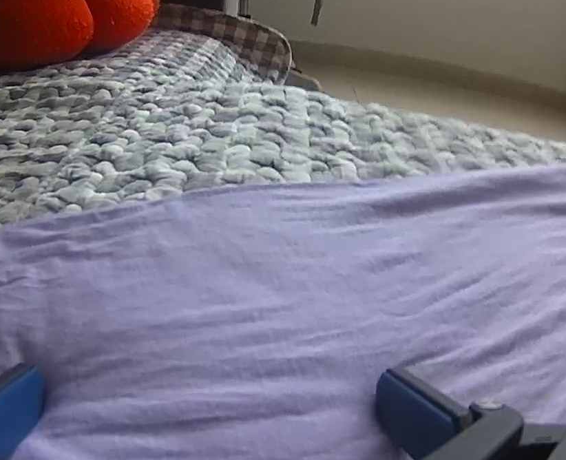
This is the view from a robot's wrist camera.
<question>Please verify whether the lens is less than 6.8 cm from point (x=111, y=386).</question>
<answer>no</answer>
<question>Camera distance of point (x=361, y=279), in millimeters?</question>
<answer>199 mm</answer>
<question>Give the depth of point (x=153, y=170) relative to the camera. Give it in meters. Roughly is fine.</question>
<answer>0.27 m</answer>
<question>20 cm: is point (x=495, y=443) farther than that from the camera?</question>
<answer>no</answer>
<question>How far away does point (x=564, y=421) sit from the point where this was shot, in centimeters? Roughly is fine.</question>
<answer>15 cm</answer>
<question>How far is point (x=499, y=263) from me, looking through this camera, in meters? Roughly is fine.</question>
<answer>0.23 m</answer>
